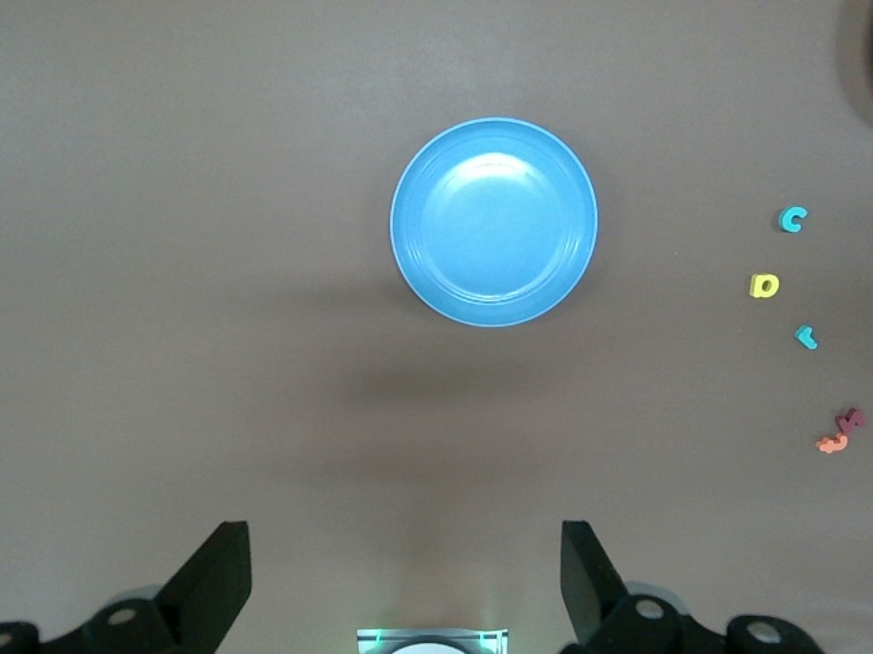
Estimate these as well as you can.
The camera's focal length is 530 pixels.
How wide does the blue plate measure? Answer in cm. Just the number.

19.8

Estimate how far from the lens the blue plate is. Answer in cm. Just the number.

52.0

